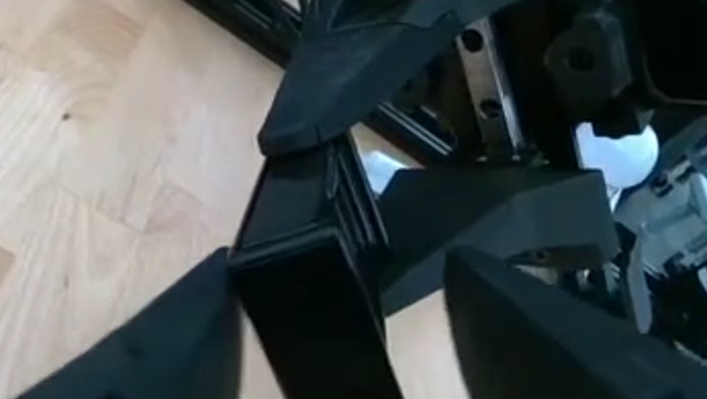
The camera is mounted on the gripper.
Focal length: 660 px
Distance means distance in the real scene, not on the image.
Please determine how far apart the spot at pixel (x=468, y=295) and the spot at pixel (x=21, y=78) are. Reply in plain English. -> The segment joining the spot at pixel (x=468, y=295) and the spot at pixel (x=21, y=78) has a length of 0.295 m.
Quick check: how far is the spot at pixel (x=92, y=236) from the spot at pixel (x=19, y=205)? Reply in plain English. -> Taking depth into account, the spot at pixel (x=92, y=236) and the spot at pixel (x=19, y=205) are 0.034 m apart.
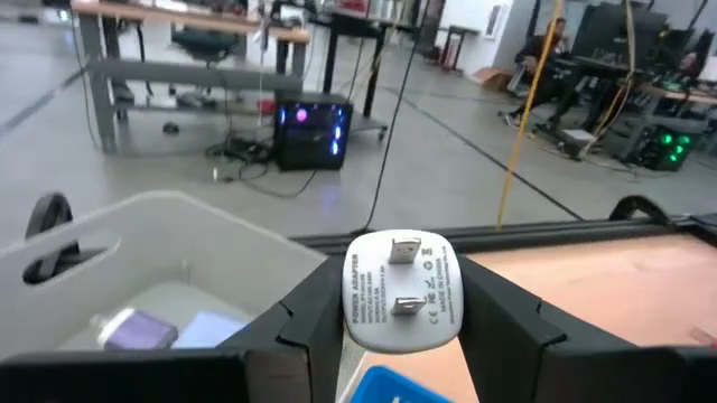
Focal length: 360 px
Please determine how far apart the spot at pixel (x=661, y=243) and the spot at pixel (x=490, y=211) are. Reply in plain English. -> The segment joining the spot at pixel (x=661, y=243) and the spot at pixel (x=490, y=211) has a length of 1.942 m.
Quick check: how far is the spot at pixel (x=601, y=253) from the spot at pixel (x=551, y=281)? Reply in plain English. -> Taking depth into account, the spot at pixel (x=601, y=253) and the spot at pixel (x=551, y=281) are 0.131 m apart.
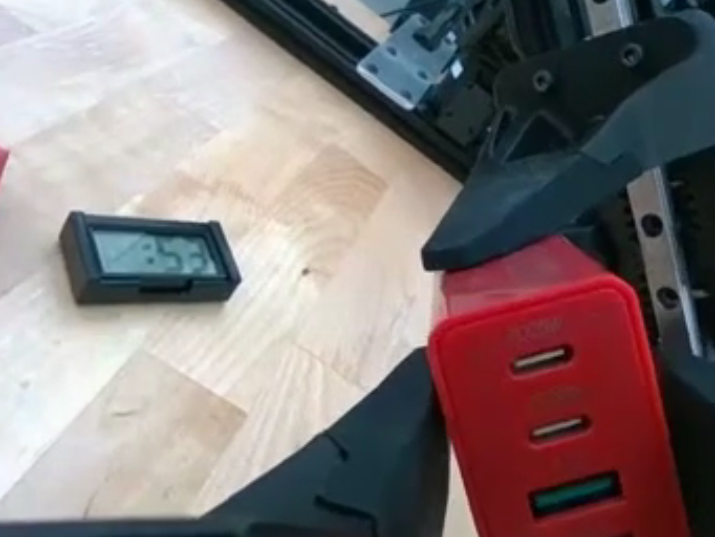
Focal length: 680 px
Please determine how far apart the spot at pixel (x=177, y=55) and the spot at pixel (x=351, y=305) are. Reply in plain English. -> The segment joining the spot at pixel (x=177, y=55) and the spot at pixel (x=351, y=305) has a length of 0.189 m.
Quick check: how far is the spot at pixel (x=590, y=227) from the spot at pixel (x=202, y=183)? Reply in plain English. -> Taking depth into account, the spot at pixel (x=590, y=227) and the spot at pixel (x=202, y=183) are 0.226 m apart.
